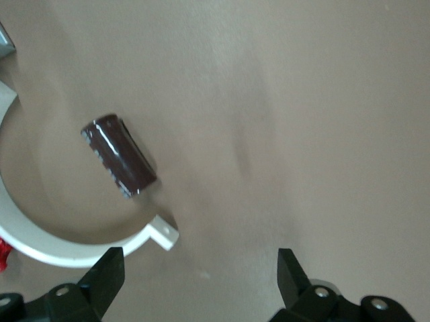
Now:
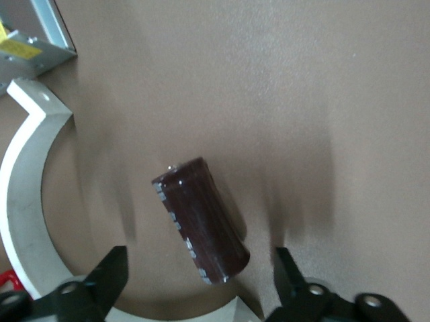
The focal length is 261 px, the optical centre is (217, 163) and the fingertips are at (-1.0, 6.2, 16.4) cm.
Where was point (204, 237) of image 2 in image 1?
[119, 164]
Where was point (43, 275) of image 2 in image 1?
[5, 218]
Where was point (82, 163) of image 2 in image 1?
[29, 130]
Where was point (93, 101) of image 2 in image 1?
[33, 84]
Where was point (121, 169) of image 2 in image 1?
[60, 131]
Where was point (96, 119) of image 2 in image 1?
[37, 96]
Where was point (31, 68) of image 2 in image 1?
out of view
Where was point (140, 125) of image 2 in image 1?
[71, 98]
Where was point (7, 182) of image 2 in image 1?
out of view
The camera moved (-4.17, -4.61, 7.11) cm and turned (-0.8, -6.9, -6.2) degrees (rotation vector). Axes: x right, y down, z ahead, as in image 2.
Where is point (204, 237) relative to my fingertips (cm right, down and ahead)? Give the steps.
Match in image 1: (119, 164)
Lens distortion: small
With the camera's turn undone = (119, 164) rotated by (0.8, 6.9, 6.2) degrees = (154, 152)
Parallax in y = 152 − 237 = -85 px
Pixels from centre = 152 − 163 = -11 px
Depth = (focal length × move down − pixels from centre × move ahead) ÷ parallax = (261 × (-4.61) − (-11) × 7.11) ÷ (-85) = (-1203.21 − (-78.21)) ÷ (-85) = -1125 ÷ (-85) = 13.2 cm
Right of the camera = (x − centre x) × depth ÷ focal length = (204 − 217) × 13.2 ÷ 261 = -0.7 cm
Down from the camera = (y − centre y) × depth ÷ focal length = (237 − 163) × 13.2 ÷ 261 = 3.7 cm
Offset = (right, down, depth) − fingertips = (-0.7, 3.7, 13.2) − (-1.0, 6.2, 16.4) = (0.3, -2.5, -3.2) cm
Between the fingers? no
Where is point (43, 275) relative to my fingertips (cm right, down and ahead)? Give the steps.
Match in image 1: (5, 218)
Lens distortion: small
With the camera's turn undone = (5, 218) rotated by (0.8, 6.9, 6.2) degrees = (49, 190)
Parallax in y = 190 − 275 = -85 px
Pixels from centre = 190 − 163 = 27 px
Depth = (focal length × move down − pixels from centre × move ahead) ÷ parallax = (261 × (-4.61) − 27 × 7.11) ÷ (-85) = (-1203.21 − 191.97) ÷ (-85) = -1395.18 ÷ (-85) = 16.4 cm
Right of the camera = (x − centre x) × depth ÷ focal length = (43 − 217) × 16.4 ÷ 261 = -10.9 cm
Down from the camera = (y − centre y) × depth ÷ focal length = (275 − 163) × 16.4 ÷ 261 = 7.0 cm
Offset = (right, down, depth) − fingertips = (-10.9, 7.0, 16.4) − (-1.0, 6.2, 16.4) = (-9.9, 0.8, 0.0) cm
Between the fingers? no
